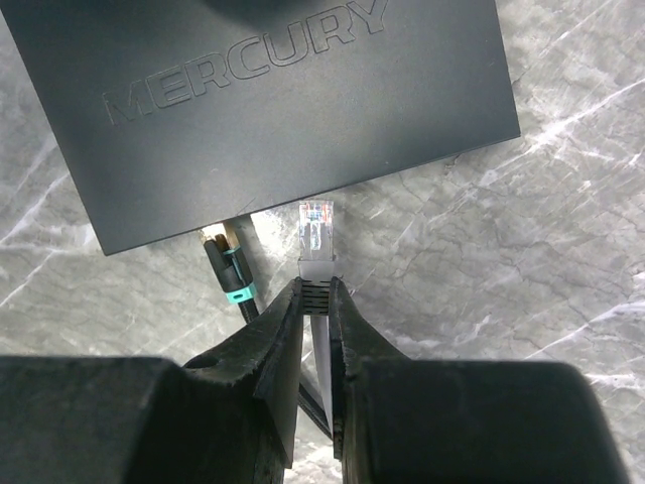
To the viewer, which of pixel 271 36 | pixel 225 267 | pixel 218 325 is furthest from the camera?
pixel 218 325

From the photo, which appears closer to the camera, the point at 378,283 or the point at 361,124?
the point at 361,124

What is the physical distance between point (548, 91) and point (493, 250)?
6.3cm

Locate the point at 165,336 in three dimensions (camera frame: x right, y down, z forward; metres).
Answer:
(-0.080, 0.047, 0.191)

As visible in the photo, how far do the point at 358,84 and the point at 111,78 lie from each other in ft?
0.28

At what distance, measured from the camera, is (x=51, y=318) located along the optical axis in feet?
0.65

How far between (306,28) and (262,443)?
0.12m

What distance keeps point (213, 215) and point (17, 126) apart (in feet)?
0.35

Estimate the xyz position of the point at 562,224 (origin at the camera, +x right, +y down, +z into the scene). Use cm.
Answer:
(9.3, -0.6, 15.7)

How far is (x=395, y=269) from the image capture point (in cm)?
16.9

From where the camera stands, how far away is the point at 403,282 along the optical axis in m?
0.17

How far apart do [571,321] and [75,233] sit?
0.23 metres

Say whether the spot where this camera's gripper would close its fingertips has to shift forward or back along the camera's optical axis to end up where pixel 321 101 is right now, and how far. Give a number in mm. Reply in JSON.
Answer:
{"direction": "back", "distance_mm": 18}

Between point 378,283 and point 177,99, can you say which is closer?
point 177,99

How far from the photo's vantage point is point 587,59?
142 mm

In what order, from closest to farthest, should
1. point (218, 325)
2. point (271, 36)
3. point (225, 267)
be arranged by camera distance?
point (271, 36), point (225, 267), point (218, 325)

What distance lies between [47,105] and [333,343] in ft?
0.45

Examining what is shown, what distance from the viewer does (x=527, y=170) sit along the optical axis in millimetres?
153

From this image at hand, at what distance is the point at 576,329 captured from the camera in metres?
0.17

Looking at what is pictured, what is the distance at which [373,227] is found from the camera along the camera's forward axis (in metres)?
0.17

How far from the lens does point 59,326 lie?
19.7 centimetres

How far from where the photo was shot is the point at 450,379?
3.3 cm

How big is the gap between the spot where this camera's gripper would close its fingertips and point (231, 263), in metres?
0.04

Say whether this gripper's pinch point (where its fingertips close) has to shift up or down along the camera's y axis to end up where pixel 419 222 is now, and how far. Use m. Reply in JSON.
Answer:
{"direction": "up", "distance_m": 0.026}

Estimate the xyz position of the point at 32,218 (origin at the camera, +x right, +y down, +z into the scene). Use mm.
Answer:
(-139, -10, 184)

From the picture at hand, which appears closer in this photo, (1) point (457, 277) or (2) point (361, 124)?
(2) point (361, 124)

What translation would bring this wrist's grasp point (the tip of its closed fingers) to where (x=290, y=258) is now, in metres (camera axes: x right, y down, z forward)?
(-0.012, -0.010, 0.025)
